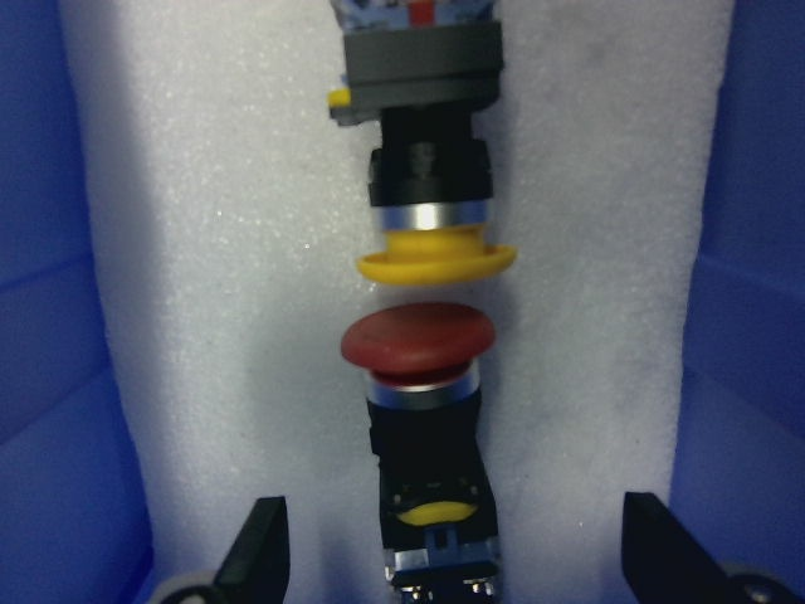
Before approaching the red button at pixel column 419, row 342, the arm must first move 9 millimetres left and 51 millimetres up.
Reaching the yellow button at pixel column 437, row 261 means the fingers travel 5 millimetres left, 70 millimetres up and 22 millimetres back.
